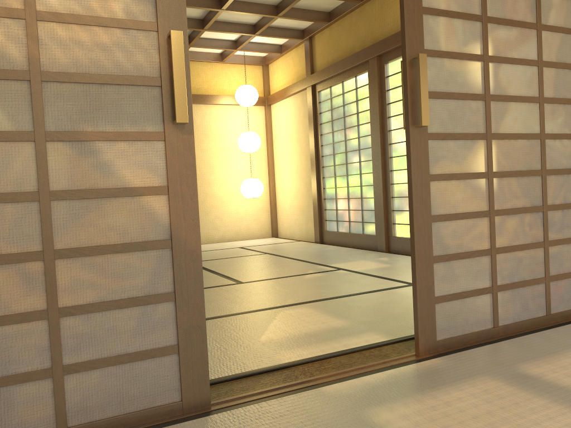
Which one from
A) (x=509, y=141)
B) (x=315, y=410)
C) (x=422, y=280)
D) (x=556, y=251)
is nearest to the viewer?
(x=315, y=410)

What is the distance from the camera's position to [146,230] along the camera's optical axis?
1635 millimetres

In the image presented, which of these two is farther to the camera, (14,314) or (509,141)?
(509,141)

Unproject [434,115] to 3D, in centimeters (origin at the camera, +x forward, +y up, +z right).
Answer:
(217, 43, 65)

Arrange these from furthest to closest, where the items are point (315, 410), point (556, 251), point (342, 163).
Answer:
point (342, 163) → point (556, 251) → point (315, 410)

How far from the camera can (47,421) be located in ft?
4.97

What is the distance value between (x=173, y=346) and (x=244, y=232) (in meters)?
6.55

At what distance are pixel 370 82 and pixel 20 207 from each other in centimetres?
482

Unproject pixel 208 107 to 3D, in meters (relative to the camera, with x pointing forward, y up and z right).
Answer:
(7.92, 1.71, -1.23)

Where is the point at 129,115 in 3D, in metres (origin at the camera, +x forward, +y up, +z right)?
(1.61, 0.32, -0.51)

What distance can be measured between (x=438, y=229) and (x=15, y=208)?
1.64 m

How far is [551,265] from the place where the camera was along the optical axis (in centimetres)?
252

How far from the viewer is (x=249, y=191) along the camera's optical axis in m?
7.53

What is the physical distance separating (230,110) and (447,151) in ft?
20.5

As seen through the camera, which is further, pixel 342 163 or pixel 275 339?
pixel 342 163

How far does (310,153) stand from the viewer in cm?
710

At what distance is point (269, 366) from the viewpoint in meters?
2.11

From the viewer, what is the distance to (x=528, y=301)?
2449mm

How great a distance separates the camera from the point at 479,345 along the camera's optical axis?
2.24 metres

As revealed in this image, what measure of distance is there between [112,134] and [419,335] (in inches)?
58.3

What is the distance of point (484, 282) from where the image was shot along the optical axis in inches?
91.2

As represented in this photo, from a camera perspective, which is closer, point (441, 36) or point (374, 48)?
point (441, 36)

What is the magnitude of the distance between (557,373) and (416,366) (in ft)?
1.69
